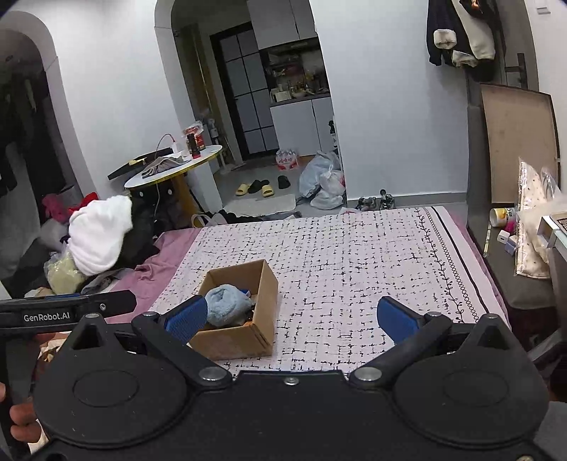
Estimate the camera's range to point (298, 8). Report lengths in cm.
Its depth is about 211.3 cm.
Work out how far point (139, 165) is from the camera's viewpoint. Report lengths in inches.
Roughly 61.0 in from the viewpoint.
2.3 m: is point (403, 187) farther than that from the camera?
No
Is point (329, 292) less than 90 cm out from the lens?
Yes
